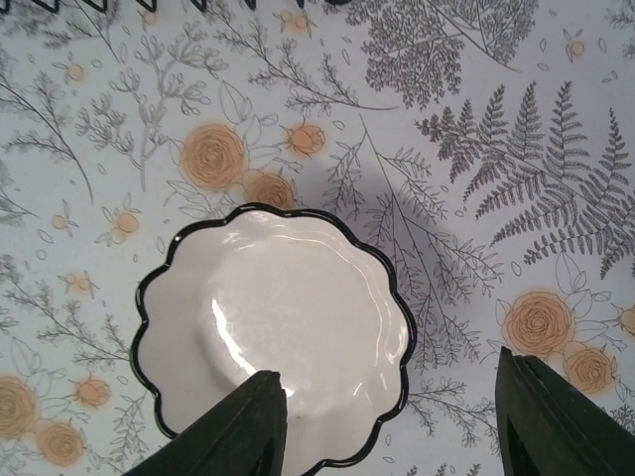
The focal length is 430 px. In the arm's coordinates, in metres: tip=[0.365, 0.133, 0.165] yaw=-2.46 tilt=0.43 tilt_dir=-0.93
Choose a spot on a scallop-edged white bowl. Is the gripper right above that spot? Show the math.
Scallop-edged white bowl: at (268, 297)
Going straight down, the gripper lands at: (388, 307)
Offset right in the picture ≈ -0.070 m
Offset up in the picture ≈ 0.001 m
Picture right, in the arm's axes = (cos(yaw), sin(yaw)) = (cos(-2.46), sin(-2.46)) = (-0.777, -0.630)
Picture up, in the arm's axes = (-sin(yaw), cos(yaw)) = (0.630, -0.777)
Move = offset right × picture right + offset up × picture up = -0.070 × (-0.777, -0.630) + 0.001 × (0.630, -0.777) = (0.055, 0.043) m
New position = tip + move = (0.365, 0.133) + (0.055, 0.043) = (0.420, 0.176) m
Length of the move = √(0.055² + 0.043²) = 0.070 m
Lined up (within 0.02 m)? 0.070 ≥ 0.02, so no
